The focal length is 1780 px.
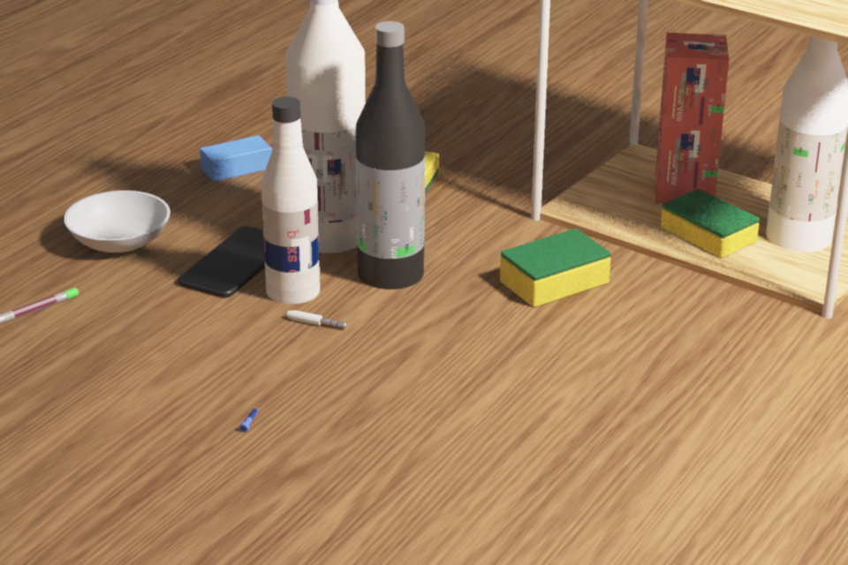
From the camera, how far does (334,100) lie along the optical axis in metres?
1.980

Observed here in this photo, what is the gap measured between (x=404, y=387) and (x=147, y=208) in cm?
46.7

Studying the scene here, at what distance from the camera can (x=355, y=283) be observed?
201.7 centimetres

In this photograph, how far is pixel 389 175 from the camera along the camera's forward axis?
1.933 metres

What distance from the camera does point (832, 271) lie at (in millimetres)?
1928

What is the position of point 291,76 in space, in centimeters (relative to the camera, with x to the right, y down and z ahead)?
(-14.8, -23.0, 198.6)

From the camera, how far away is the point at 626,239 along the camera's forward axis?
6.856ft

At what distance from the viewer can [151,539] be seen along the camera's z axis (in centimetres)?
162.1

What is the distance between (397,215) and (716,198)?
405 millimetres

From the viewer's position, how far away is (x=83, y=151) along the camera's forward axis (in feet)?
7.555

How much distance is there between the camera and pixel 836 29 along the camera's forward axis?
1823 millimetres

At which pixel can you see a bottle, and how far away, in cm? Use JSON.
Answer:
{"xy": [390, 173], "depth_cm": 193.2}

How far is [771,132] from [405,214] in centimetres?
63.8

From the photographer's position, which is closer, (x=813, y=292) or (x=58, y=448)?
(x=58, y=448)

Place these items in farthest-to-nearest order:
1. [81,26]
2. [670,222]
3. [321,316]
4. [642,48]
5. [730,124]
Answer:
[81,26]
[730,124]
[642,48]
[670,222]
[321,316]

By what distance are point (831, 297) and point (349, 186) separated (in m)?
0.553

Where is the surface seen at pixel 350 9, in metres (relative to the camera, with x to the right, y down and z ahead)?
(-0.113, -0.418, 2.728)
